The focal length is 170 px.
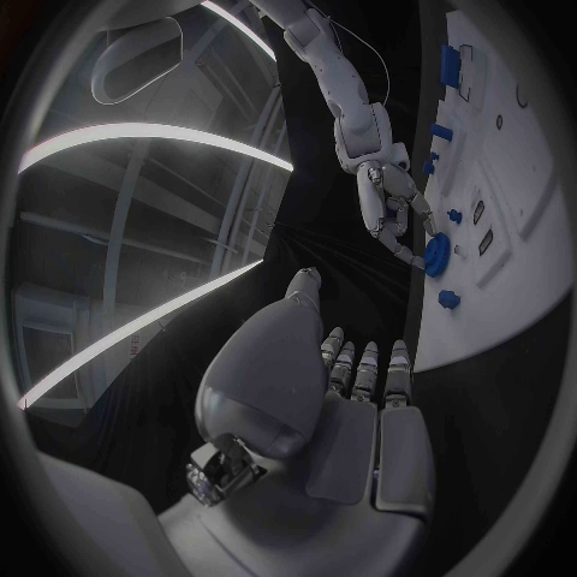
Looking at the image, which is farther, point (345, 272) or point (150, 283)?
point (150, 283)

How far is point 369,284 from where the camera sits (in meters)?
0.96

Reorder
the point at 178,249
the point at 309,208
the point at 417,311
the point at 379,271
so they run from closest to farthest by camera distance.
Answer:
the point at 417,311
the point at 379,271
the point at 309,208
the point at 178,249

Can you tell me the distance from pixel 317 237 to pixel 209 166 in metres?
1.93

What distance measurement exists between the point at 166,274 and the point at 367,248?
2.48 m

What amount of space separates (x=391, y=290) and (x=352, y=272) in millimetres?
268

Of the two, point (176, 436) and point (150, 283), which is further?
point (150, 283)

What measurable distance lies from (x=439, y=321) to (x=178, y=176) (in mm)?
2520

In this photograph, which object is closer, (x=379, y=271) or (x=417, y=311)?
(x=417, y=311)

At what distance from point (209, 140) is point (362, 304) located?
1648mm

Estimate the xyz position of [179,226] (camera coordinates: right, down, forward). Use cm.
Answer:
(-150.2, -67.6, 185.8)

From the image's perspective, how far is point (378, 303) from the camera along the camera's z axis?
2.892 feet

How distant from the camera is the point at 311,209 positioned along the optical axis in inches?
54.46

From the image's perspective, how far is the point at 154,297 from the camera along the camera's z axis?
6.207 feet

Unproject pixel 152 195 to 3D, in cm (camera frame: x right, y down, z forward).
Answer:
(-154.1, -83.3, 131.8)

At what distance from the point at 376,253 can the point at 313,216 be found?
597 mm

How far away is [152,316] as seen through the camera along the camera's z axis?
3.717 feet

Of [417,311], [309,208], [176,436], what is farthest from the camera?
[309,208]

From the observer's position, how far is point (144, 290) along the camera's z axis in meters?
1.76

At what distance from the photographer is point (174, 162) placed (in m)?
1.55

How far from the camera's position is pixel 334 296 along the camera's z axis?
3.261ft

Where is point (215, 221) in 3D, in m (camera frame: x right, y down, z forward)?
(-1.099, -0.786, 2.173)

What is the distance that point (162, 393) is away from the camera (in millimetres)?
522
